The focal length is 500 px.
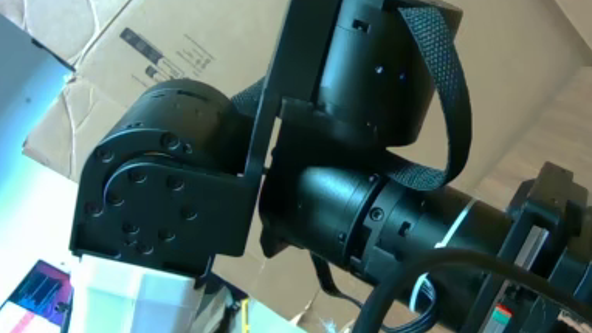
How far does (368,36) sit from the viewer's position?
0.187 m

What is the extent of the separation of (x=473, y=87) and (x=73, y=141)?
70.0cm

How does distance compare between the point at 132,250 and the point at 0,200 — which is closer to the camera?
the point at 132,250

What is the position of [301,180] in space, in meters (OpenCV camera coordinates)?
(0.003, 0.006, 0.224)

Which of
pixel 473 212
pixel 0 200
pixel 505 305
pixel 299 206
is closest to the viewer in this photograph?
pixel 505 305

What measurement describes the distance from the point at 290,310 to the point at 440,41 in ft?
2.821

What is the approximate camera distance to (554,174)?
0.198 meters

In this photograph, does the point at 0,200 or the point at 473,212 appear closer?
the point at 473,212

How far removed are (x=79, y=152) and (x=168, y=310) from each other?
0.721 metres

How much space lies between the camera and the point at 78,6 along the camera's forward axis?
0.875 m

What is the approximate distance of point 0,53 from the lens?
3.530m

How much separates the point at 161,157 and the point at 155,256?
4.4cm

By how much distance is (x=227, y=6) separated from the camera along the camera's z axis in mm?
865

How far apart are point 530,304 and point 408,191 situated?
67 mm

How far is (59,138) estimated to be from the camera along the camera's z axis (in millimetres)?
877

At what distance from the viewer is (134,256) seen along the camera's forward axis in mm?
218

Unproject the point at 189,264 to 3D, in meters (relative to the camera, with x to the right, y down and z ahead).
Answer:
(-0.044, 0.041, 0.220)

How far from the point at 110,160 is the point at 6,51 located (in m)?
3.847

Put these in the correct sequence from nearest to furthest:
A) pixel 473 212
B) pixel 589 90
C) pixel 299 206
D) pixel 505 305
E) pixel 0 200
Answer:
pixel 505 305, pixel 473 212, pixel 299 206, pixel 589 90, pixel 0 200

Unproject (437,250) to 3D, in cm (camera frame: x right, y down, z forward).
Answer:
(3.5, 2.0, 11.9)

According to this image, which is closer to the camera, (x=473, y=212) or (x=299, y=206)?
(x=473, y=212)

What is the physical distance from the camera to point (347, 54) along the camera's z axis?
7.55 inches

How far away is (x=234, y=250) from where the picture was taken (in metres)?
0.214
